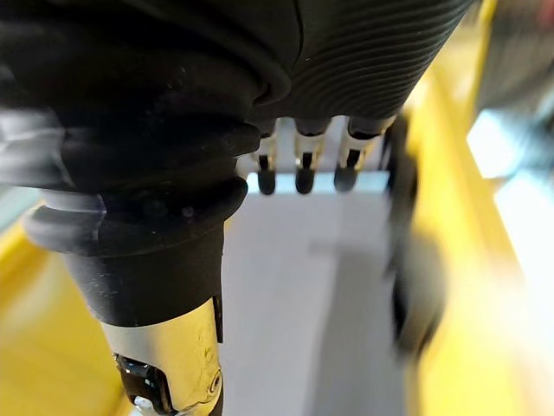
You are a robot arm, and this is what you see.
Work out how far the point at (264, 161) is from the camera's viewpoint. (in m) 0.176 metres
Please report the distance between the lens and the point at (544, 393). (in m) 0.164 metres
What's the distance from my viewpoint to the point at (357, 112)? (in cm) 10.1 centimetres
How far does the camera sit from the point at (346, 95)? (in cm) 9.1 centimetres
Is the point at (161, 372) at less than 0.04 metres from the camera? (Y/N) N
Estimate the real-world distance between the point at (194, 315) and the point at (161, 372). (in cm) 2.1 centimetres
